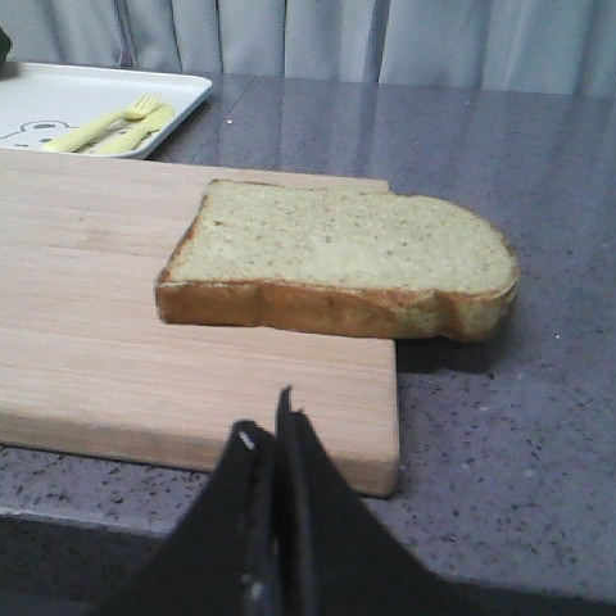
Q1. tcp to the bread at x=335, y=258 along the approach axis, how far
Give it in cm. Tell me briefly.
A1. 15.1 centimetres from the fingertips.

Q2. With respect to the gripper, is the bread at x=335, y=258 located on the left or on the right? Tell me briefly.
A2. Right.

